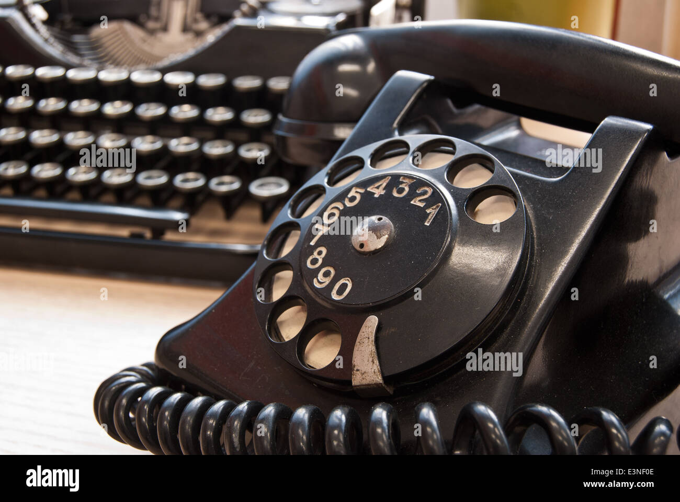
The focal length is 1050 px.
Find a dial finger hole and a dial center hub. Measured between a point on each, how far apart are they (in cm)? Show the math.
Dial finger hole: at (491, 205), depth ≈ 26.8 cm
Dial center hub: at (376, 240), depth ≈ 25.7 cm
Offset in the image plane ≈ 3.1 cm
Depth offset = 26.8 - 25.7 = 1.1 cm
Total distance = √(offset in the image plane² + depth offset²) = √(3.1² + 1.1²) = 3.3 cm
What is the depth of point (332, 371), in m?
0.249
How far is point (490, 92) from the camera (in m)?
0.327
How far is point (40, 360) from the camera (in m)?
0.336
